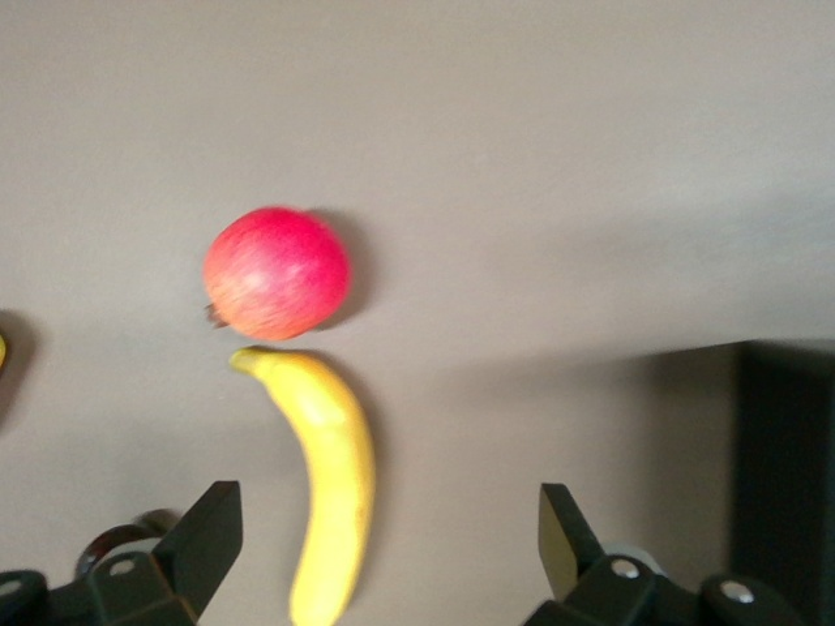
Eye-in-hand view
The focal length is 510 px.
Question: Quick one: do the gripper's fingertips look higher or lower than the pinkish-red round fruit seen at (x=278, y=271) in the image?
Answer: lower

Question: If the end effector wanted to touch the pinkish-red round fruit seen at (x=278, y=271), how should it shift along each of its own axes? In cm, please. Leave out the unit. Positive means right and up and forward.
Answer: [-6.4, +7.8, +10.4]

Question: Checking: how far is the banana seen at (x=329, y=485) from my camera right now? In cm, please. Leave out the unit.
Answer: 30.5

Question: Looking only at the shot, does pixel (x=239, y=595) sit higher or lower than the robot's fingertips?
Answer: lower

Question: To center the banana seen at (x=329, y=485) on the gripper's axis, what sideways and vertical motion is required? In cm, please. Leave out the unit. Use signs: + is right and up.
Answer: [-4.6, -5.1]

